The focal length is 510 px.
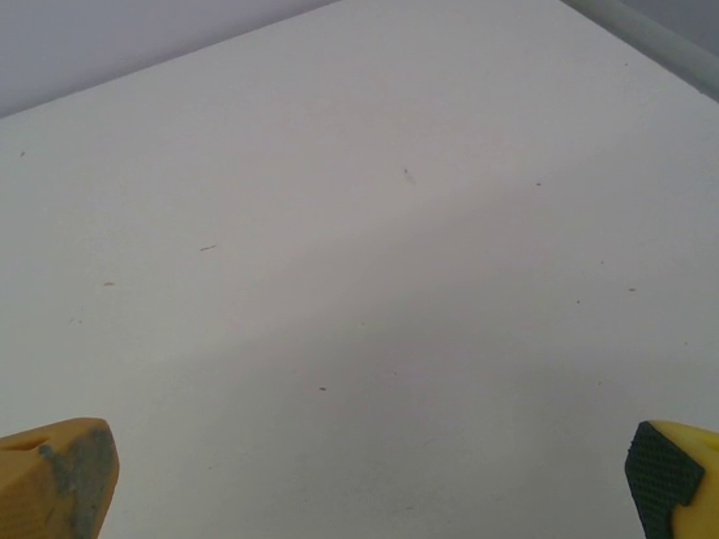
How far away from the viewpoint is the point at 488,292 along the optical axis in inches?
8.07

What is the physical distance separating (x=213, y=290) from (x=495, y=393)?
134 mm

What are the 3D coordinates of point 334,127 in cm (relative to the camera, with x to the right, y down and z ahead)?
(-1.5, -8.5, 30.3)

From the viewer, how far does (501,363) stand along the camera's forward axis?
0.185 meters

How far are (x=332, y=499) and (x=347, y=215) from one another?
0.431 ft

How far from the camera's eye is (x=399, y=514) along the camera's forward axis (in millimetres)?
160

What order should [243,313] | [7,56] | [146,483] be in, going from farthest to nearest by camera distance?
1. [7,56]
2. [243,313]
3. [146,483]

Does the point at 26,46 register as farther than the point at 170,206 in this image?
Yes

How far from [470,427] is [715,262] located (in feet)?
0.381

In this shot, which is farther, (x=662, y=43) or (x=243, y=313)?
(x=662, y=43)

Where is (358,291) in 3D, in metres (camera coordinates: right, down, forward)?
(-0.001, 0.009, 0.219)

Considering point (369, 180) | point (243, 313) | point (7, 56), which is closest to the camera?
point (243, 313)

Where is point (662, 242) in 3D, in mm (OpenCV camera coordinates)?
(123, -11, 203)

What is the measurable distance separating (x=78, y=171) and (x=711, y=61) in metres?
0.411

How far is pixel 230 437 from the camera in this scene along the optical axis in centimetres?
18.8

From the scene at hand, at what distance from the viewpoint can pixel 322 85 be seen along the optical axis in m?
0.336

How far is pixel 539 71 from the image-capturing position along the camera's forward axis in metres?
0.296

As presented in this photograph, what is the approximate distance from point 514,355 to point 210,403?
0.384 feet

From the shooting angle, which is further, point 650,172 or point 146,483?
point 650,172

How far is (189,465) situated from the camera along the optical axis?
0.607 ft

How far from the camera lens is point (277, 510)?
0.168 metres

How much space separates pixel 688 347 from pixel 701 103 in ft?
0.486

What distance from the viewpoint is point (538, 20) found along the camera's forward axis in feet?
1.098
